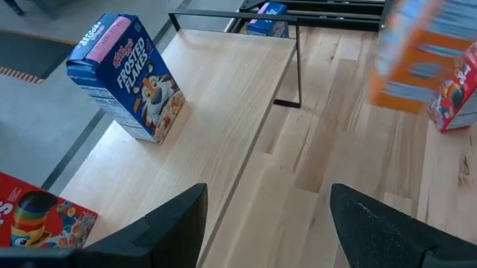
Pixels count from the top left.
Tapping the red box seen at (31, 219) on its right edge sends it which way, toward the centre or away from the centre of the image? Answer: Away from the centre
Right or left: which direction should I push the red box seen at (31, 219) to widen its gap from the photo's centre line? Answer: Left
